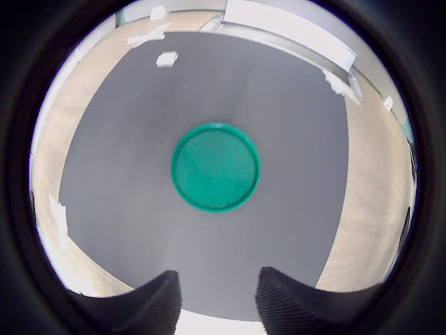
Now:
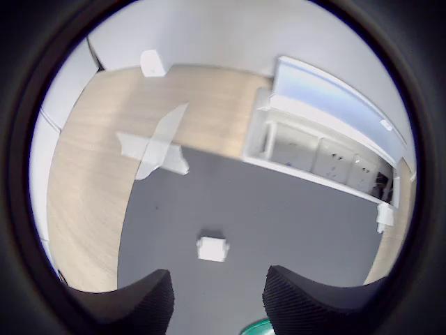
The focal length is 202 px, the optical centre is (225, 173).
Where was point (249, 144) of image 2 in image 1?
[203, 27]
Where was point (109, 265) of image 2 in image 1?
[84, 104]
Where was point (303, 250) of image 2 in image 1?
[238, 64]
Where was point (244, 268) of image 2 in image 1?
[187, 69]
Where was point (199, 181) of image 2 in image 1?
[169, 39]
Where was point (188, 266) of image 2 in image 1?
[145, 74]
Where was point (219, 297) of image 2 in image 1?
[160, 93]
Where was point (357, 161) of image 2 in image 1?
hidden
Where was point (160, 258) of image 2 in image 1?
[128, 75]
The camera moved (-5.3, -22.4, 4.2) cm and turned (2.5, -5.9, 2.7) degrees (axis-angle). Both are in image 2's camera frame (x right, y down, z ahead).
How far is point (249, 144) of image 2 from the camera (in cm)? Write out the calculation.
In image 1: (203, 27)
Lens distortion: too large to triangulate
Estimated depth: about 22.0 cm
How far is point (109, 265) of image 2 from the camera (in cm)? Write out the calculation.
In image 1: (84, 104)
Lens distortion: too large to triangulate
Estimated depth: about 18.7 cm
